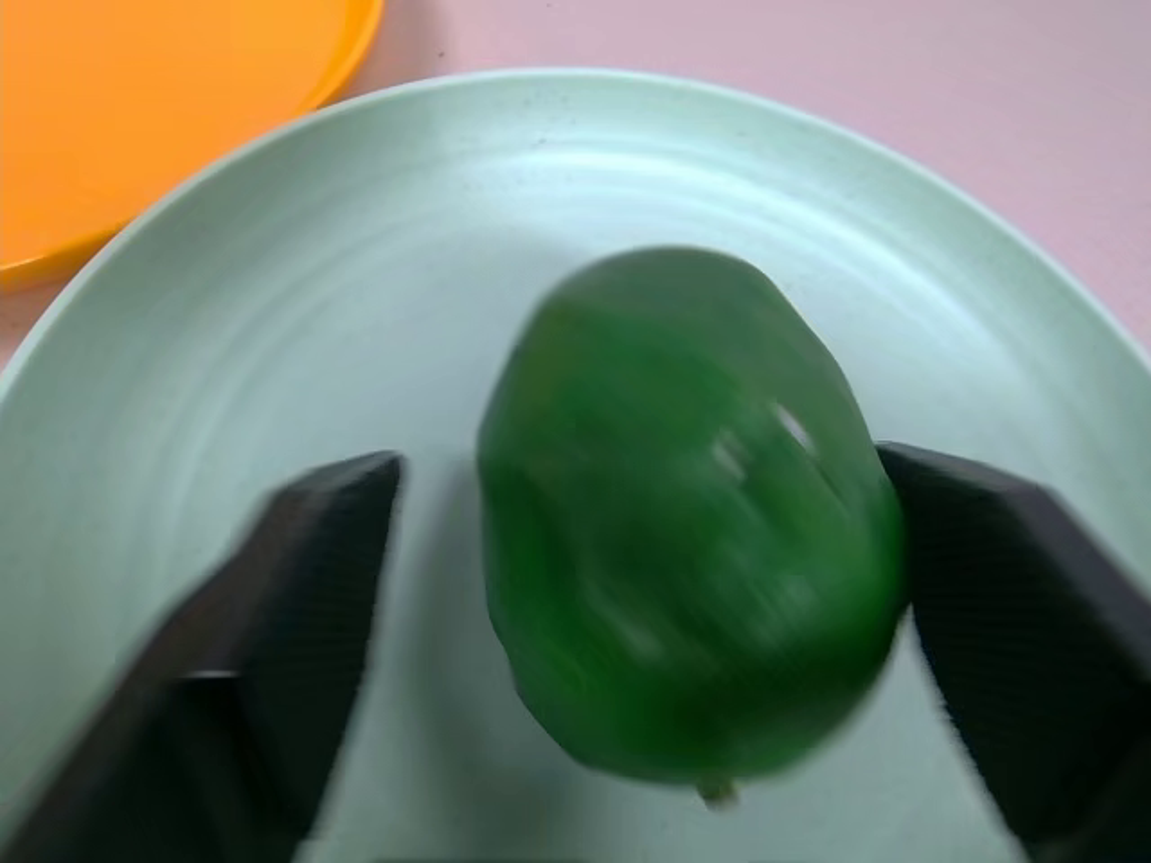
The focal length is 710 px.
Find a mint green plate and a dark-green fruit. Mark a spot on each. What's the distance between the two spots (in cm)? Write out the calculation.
Mint green plate: pixel (236, 324), depth ≈ 12.5 cm
Dark-green fruit: pixel (693, 520), depth ≈ 7.2 cm
Difference in the image plane ≈ 7.6 cm
Depth difference = 12.5 − 7.2 = 5.3 cm
Distance = √(difference in the image plane² + depth difference²) = √(7.6² + 5.3²) = 9.3 cm
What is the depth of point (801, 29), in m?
0.209
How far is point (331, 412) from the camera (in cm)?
12.5
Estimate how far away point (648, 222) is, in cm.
15.4
